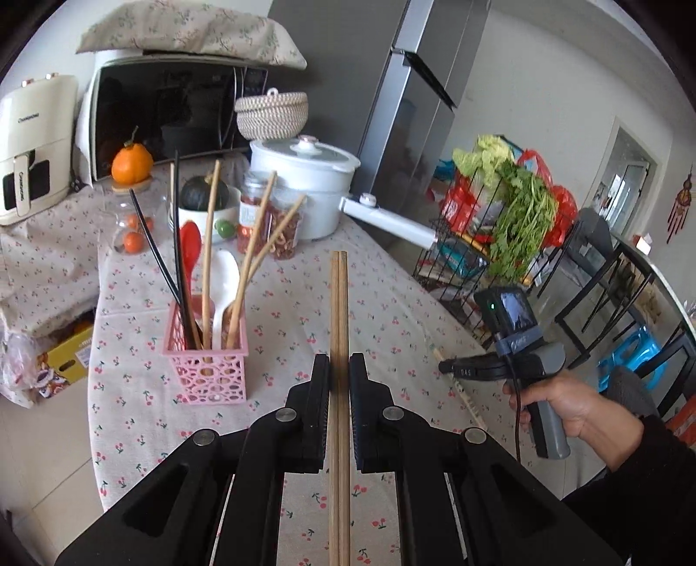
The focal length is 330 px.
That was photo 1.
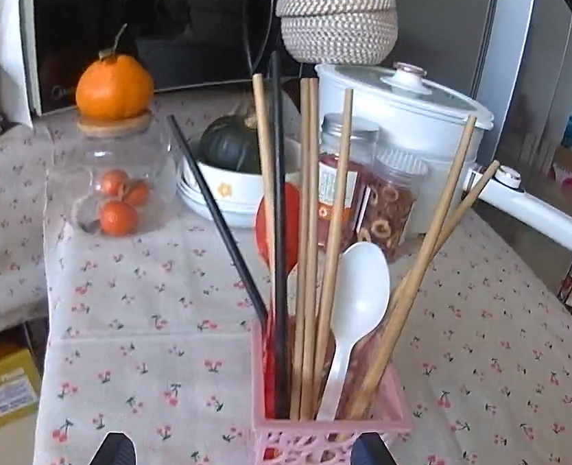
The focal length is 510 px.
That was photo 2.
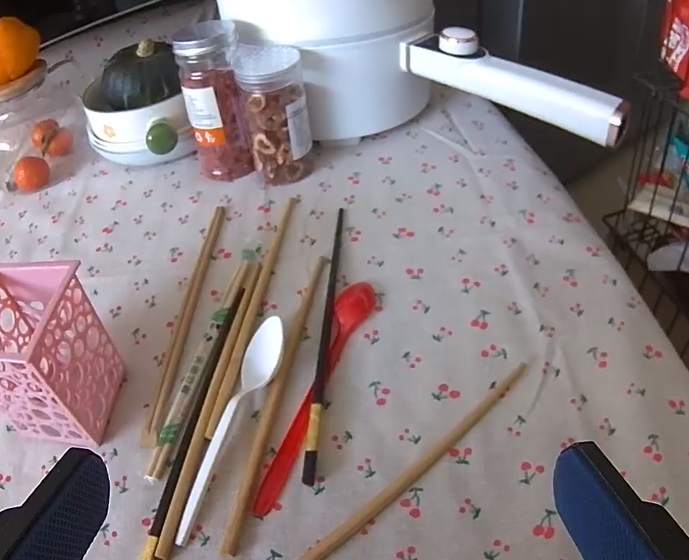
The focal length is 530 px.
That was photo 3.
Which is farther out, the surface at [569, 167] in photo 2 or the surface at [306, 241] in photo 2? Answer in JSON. {"estimate": "surface at [569, 167] in photo 2"}
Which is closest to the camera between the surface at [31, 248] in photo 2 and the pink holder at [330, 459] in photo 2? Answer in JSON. {"estimate": "pink holder at [330, 459] in photo 2"}
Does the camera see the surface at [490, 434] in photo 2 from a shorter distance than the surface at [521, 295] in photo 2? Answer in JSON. {"estimate": true}
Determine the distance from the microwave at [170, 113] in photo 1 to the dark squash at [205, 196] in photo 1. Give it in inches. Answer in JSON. {"estimate_in": 9.7}
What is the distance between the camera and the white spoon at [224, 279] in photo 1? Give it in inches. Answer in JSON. {"estimate_in": 9.2}
